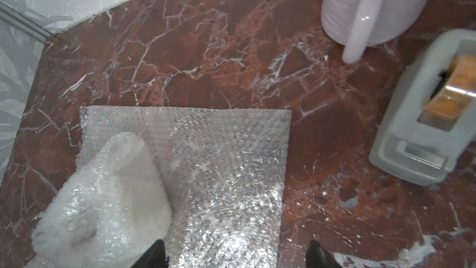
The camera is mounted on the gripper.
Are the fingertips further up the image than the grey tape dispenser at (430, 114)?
No.
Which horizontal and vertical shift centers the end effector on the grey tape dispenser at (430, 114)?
Right 16 centimetres, up 4 centimetres.
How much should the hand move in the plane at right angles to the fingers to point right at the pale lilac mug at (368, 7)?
Right 11 centimetres, up 11 centimetres.
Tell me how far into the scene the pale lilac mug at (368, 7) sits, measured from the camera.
15 centimetres.
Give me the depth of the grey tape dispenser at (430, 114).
15 centimetres.
